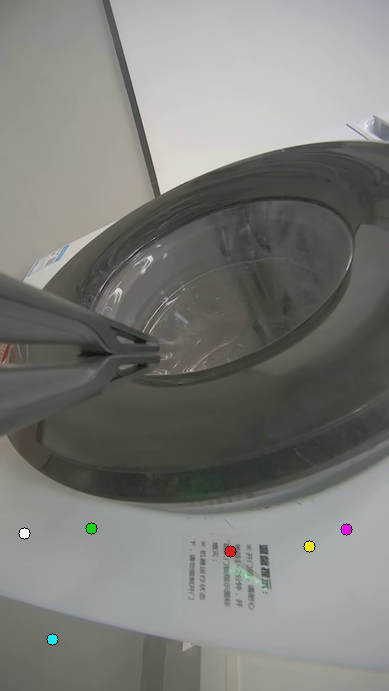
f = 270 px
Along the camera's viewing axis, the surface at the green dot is 8in out.
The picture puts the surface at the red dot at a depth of 6in.
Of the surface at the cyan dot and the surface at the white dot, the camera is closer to the surface at the white dot.
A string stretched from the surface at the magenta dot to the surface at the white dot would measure 10in.
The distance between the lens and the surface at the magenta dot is 6in.
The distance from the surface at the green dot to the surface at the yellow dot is 6in.
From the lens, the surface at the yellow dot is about 6in away.
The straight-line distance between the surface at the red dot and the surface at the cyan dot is 26in.
